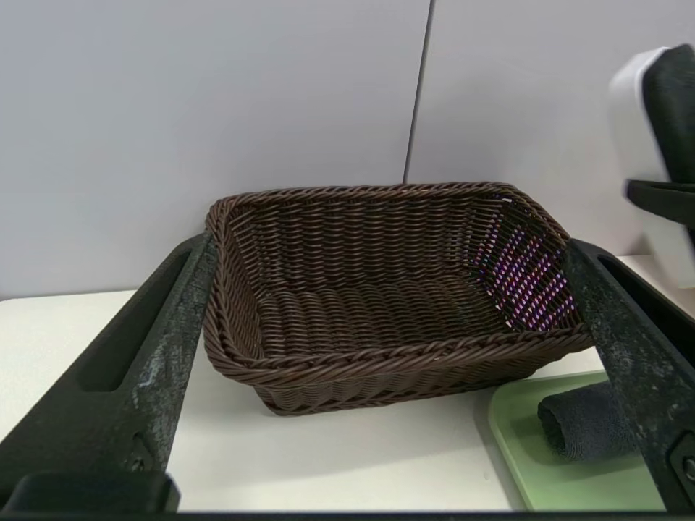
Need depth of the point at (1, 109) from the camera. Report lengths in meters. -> around 0.339 meters
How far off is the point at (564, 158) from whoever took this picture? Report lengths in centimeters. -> around 45.7 centimeters
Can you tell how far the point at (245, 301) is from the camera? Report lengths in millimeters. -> around 400 millimeters
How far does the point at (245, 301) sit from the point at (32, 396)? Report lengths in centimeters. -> around 17.8 centimeters
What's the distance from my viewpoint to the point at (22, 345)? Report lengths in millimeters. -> around 401 millimeters
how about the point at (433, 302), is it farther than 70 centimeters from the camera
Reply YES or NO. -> NO
